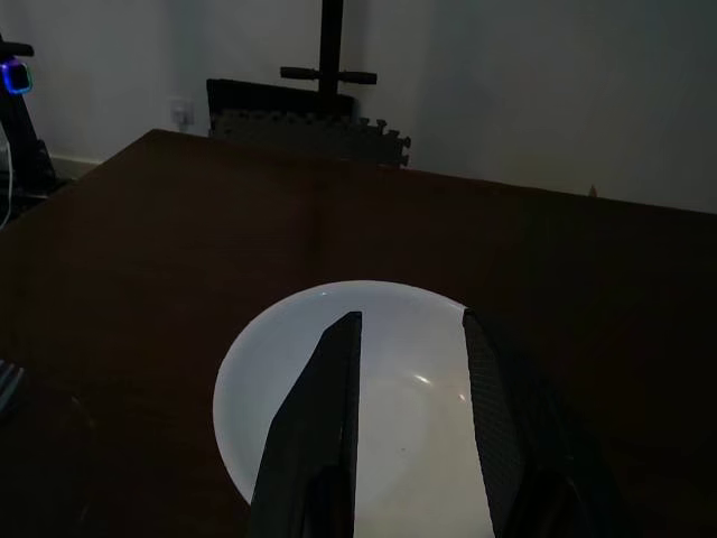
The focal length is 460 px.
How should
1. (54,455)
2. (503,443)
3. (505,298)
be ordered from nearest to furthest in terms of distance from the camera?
1. (503,443)
2. (54,455)
3. (505,298)

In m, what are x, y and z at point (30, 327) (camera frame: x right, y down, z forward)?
(-0.192, 0.038, 0.265)

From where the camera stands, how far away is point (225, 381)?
0.708 feet

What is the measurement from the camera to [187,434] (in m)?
0.219

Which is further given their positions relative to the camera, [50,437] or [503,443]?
[50,437]

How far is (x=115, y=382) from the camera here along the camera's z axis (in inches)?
9.47

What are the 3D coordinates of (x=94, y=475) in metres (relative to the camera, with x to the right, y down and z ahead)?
(-0.116, 0.093, 0.199)

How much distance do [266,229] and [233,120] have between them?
946 millimetres

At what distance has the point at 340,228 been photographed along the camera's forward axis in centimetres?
39.4

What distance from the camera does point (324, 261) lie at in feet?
1.151

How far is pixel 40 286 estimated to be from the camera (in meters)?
0.294

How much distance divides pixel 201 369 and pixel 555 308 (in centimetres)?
24.6

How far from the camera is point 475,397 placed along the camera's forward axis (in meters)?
0.095

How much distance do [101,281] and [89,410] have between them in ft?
0.352

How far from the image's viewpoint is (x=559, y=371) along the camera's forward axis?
283 mm

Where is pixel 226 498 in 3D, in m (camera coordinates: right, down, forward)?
(-0.058, 0.101, 0.196)

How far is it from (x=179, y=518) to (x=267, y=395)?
0.209 ft

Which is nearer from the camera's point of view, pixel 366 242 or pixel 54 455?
pixel 54 455

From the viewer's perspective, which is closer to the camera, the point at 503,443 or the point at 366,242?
the point at 503,443

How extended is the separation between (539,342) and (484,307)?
0.143 ft

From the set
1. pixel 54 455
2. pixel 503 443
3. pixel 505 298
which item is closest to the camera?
pixel 503 443

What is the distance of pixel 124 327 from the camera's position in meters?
0.273

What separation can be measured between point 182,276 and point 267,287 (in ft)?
0.197
